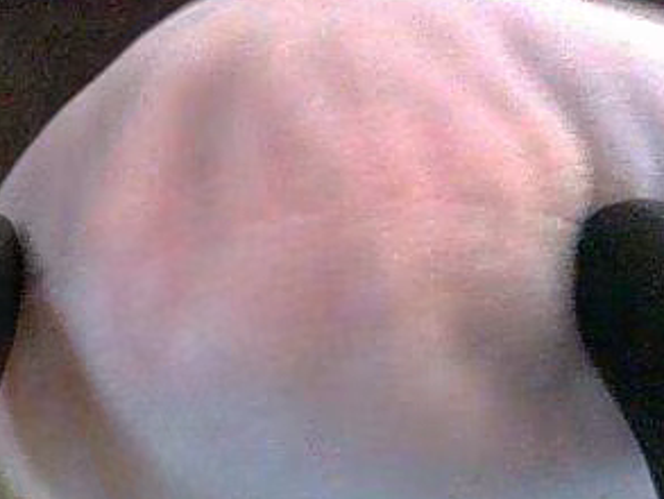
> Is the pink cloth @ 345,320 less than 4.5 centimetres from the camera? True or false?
false
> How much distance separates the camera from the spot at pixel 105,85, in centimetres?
10.1 centimetres
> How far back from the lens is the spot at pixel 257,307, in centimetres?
9.1 centimetres
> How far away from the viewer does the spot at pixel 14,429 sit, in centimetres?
10.3 centimetres
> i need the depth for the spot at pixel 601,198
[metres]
0.103 metres
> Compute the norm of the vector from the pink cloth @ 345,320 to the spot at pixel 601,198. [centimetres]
3.3 centimetres
